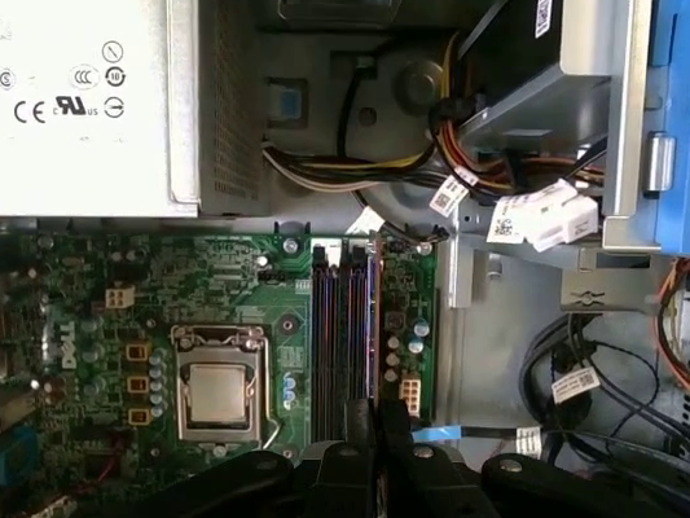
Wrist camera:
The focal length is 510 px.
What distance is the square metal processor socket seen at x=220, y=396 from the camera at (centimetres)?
28

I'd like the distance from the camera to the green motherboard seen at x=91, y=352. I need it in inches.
11

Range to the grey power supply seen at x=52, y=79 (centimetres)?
13

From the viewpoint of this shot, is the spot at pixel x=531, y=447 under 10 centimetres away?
No

